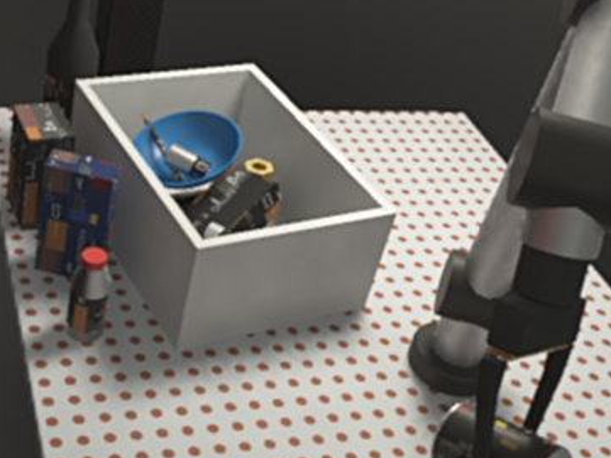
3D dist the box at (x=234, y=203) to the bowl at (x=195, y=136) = 15 cm
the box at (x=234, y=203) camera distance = 144 cm
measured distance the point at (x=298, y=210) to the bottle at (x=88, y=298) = 42 cm
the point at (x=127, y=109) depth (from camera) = 155 cm
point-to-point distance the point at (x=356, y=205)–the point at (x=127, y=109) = 38 cm
